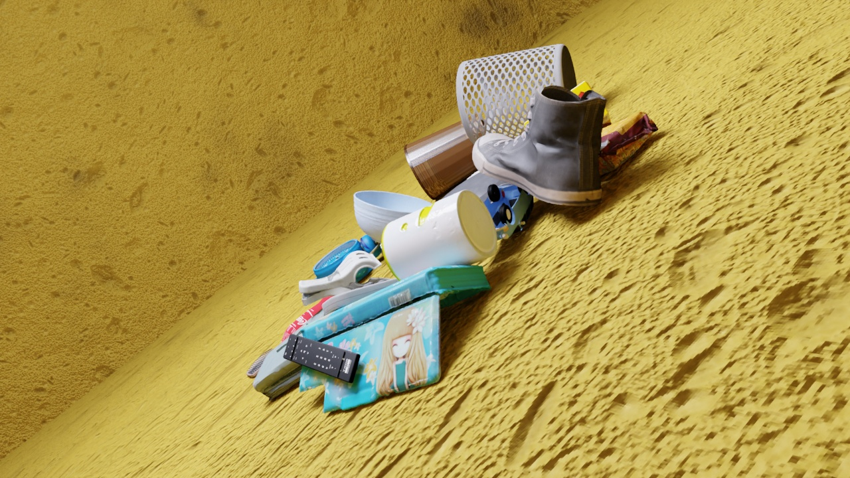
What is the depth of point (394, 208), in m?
1.054
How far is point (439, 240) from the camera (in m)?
0.649
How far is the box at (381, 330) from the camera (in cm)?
66.6
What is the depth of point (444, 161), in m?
1.212
